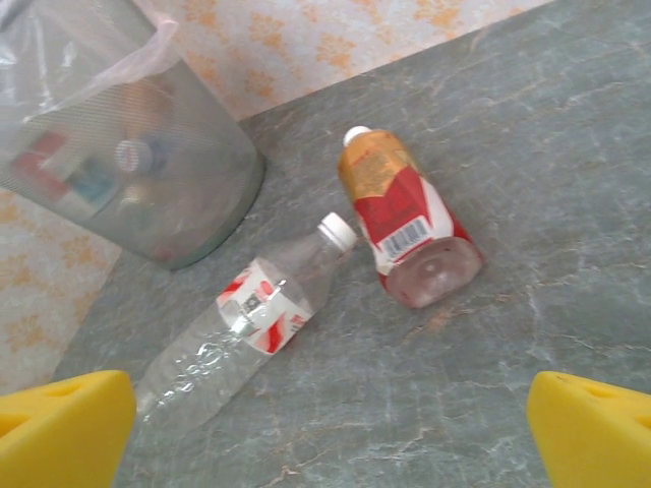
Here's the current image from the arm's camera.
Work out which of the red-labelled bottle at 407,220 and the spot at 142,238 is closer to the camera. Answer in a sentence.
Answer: I'd say the red-labelled bottle at 407,220.
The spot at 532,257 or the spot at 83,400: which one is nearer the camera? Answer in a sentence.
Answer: Pretty sure it's the spot at 83,400.
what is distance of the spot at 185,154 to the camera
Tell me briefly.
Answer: Roughly 41.8 cm.
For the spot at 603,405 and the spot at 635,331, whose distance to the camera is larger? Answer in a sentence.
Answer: It would be the spot at 635,331.
